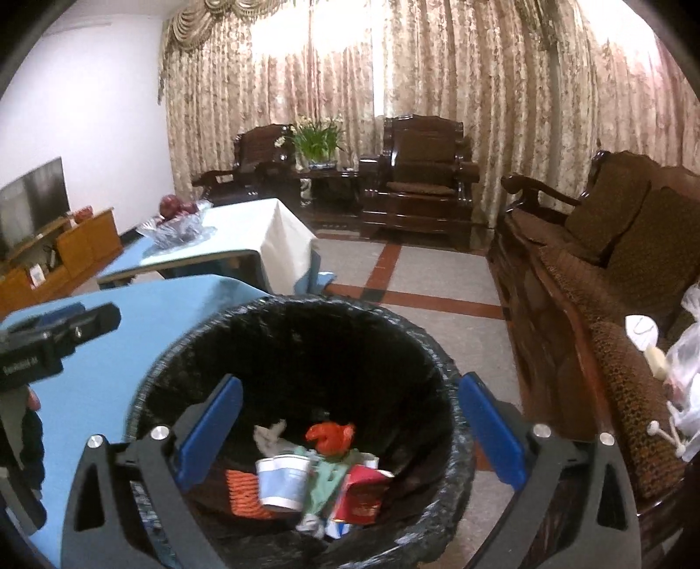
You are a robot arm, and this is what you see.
From this vantage point, how far off is the point at 390,248? Answer in m. Answer: approx. 1.812 meters
Depth to the point at 166,303, please. Answer in m. Answer: approx. 0.415 meters
Is the point at 487,126 nearer the camera than the point at 128,278 is? Answer: no
